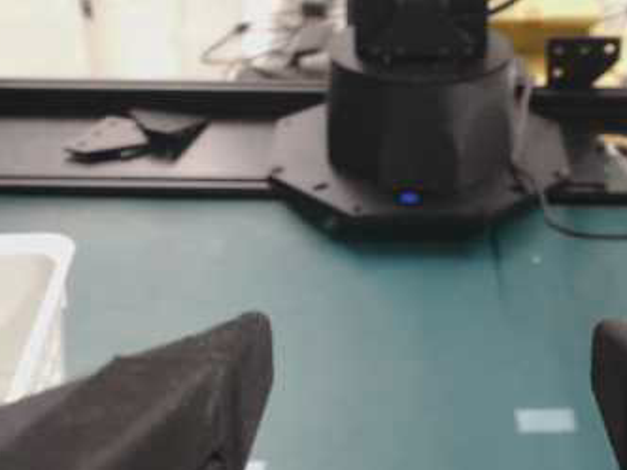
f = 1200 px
### what's the real distance the surface at column 463, row 238 to the surface at column 354, row 40
Reply in plain English.
roughly 0.144 m

### Could you estimate how far the surface at column 138, row 91 is from the camera? Reply in plain English.
It's 0.941 m away.

### I want to know how far the surface at column 559, row 146 is from the camera. Reply in plain English.
I'd say 0.834 m.

### Which has more distance from the camera: the surface at column 133, row 327 or the surface at column 148, row 25? Reply in plain English.
The surface at column 148, row 25 is farther.

